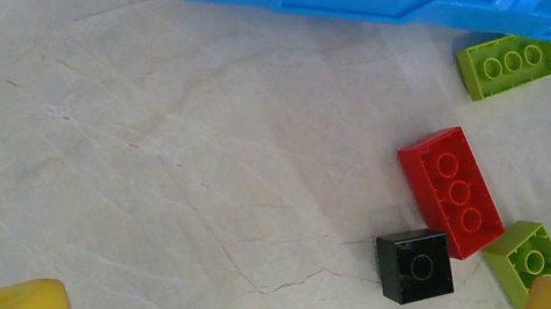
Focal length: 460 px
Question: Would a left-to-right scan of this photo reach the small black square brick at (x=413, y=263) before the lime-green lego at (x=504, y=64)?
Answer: yes

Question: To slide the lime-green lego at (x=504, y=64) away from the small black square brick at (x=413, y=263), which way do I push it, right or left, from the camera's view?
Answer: right

